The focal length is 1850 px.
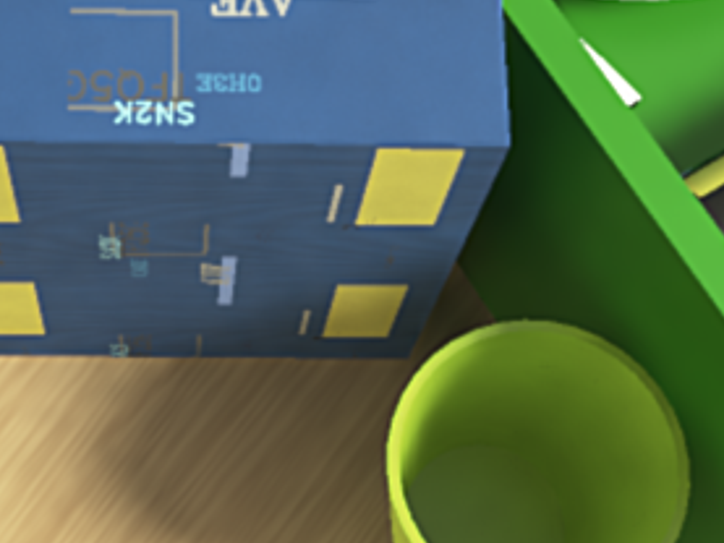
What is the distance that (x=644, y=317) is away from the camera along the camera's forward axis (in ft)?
1.782

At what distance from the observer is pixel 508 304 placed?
2.116 ft

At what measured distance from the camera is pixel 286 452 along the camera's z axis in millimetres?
644

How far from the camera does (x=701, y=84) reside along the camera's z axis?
0.700 metres
